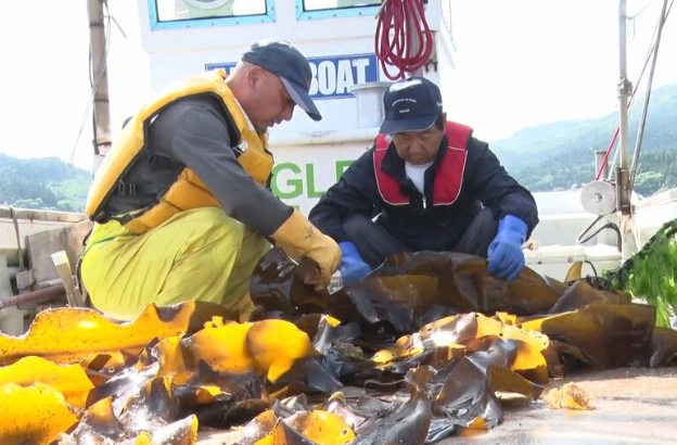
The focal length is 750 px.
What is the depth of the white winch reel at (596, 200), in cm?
466.4
